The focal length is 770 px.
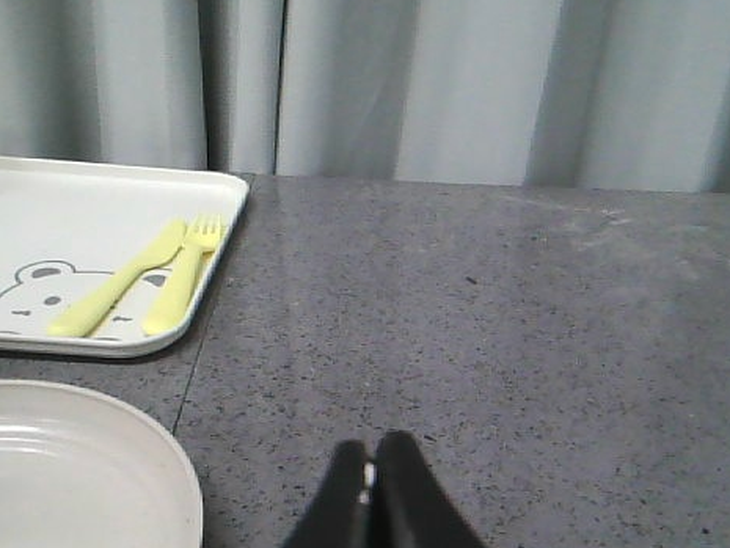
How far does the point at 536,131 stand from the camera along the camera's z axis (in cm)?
69.1

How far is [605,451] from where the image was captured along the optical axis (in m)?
0.379

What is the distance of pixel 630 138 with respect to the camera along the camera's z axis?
0.715 meters

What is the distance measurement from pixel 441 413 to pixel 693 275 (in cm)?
26.7

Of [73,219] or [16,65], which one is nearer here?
[73,219]

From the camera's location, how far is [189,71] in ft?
2.170

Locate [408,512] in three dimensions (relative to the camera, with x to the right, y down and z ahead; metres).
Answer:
(0.005, 0.027, 0.088)

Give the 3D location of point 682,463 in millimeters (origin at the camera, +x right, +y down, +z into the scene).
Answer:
(153, 92, 374)

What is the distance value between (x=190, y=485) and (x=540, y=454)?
169mm

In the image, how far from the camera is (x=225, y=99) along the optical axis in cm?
68.3

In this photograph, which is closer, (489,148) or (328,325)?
(328,325)

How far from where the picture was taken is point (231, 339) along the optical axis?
0.447m

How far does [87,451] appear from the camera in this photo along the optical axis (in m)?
0.344

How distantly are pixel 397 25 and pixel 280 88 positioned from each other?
0.115 metres

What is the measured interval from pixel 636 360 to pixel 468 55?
1.074 ft

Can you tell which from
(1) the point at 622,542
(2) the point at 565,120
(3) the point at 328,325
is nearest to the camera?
(1) the point at 622,542

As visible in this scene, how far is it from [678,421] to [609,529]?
98mm

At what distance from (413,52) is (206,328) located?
343 millimetres

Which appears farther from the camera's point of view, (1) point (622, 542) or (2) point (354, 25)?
(2) point (354, 25)

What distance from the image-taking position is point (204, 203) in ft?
2.009

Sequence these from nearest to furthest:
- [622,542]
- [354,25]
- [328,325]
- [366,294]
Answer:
1. [622,542]
2. [328,325]
3. [366,294]
4. [354,25]

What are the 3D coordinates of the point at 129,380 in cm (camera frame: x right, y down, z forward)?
(-12.4, 5.6, 40.7)

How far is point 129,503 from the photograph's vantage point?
1.058 ft
